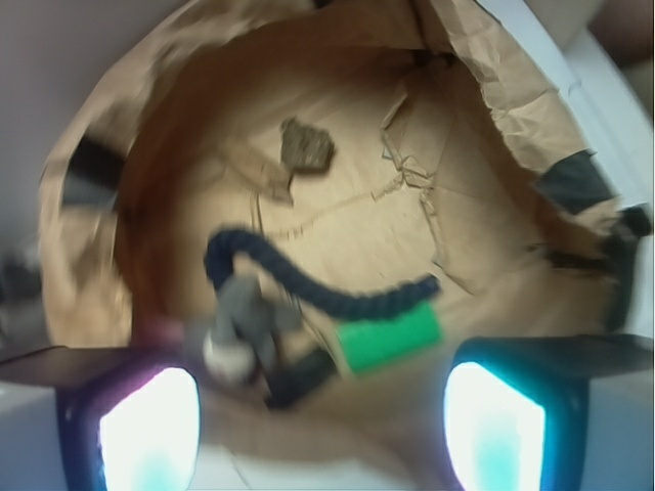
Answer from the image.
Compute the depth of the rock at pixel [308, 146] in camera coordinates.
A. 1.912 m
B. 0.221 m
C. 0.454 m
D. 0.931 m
B
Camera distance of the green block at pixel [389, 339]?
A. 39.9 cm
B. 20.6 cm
B
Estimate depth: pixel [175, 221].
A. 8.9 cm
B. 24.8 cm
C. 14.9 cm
B
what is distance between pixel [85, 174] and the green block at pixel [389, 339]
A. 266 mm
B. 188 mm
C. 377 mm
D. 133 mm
B
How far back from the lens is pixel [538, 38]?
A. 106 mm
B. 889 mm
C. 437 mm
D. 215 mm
D
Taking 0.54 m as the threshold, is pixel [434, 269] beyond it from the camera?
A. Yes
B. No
B
